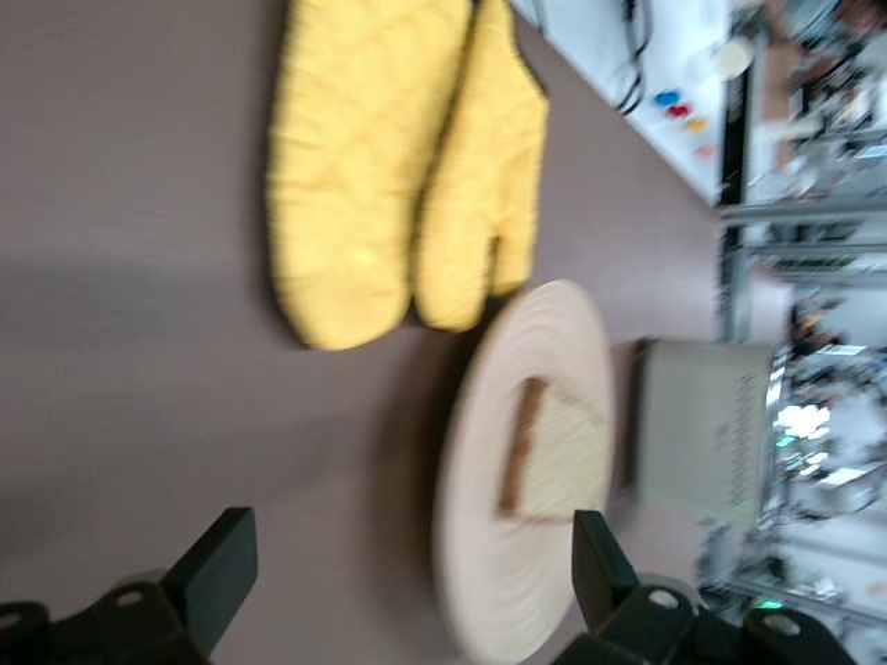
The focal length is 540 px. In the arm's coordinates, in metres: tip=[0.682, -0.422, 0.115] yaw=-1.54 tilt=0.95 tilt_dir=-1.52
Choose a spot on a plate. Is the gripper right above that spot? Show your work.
Plate: at (484, 581)
Spot straight below the gripper: (202, 473)
Offset right in the picture ≈ 0.218 m
Offset up in the picture ≈ -0.145 m
Picture right, in the arm's axes = (cos(yaw), sin(yaw)) = (cos(-1.54), sin(-1.54)) = (0.031, -1.000)
Picture up, in the arm's axes = (-sin(yaw), cos(yaw)) = (1.000, 0.031)
Move = offset right × picture right + offset up × picture up = 0.218 × (0.031, -1.000) + (-0.145) × (1.000, 0.031) = (-0.138, -0.222) m
New position = tip + move = (0.682, -0.422) + (-0.138, -0.222) = (0.544, -0.644) m
Distance to move = √((-0.138)² + (-0.222)²) = 0.261 m
Lined up (within 0.02 m)? 0.261 ≥ 0.02, so no
